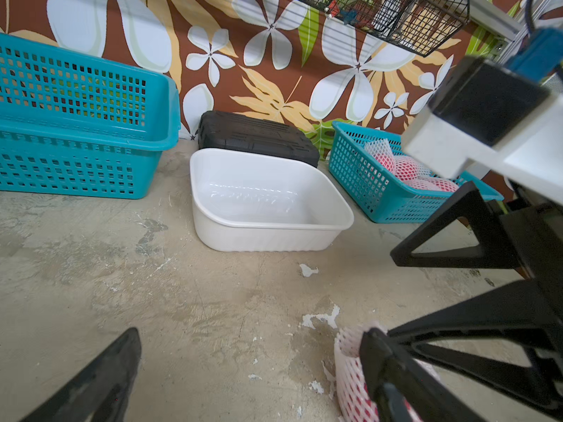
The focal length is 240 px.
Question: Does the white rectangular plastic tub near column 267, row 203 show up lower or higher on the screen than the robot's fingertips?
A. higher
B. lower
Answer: A.

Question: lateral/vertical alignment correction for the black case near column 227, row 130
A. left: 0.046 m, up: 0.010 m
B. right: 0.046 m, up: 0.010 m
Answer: A.

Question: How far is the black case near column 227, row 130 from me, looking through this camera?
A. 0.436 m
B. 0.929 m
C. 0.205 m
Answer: A.

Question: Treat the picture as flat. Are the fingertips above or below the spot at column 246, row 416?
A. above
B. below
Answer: A.

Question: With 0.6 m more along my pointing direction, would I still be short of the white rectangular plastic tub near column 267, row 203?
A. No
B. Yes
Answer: A.

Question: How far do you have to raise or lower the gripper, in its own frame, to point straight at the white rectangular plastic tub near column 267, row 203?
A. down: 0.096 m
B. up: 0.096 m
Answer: A.

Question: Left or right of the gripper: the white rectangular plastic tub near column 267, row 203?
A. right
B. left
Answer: A.

